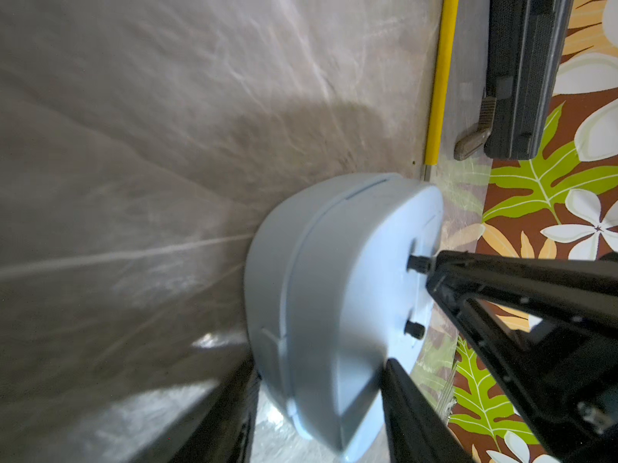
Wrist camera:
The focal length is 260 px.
Operator: Which is at less depth: pixel column 500, row 436 or pixel column 511, row 159? Tell me briefly.
Robot: Pixel column 511, row 159 is closest.
Operator: I want the one farther from the camera, pixel column 558, row 315 or pixel column 289, row 444. Tell me briefly.
Robot: Pixel column 289, row 444, it's more distant.
Operator: What's the distance from my viewpoint to pixel column 44, row 298 in centimetres? A rough figure will do. Tell me briefly.
Robot: Approximately 5 cm.
Operator: does pixel column 469, row 419 sit closer to the lens than pixel column 255, row 277 does
Robot: No.
Operator: Give an estimate of the distance between pixel column 289, row 444 and pixel column 44, row 298. Answer in centimetres. A rough figure will do. Tell me briefly.
Robot: 12 cm
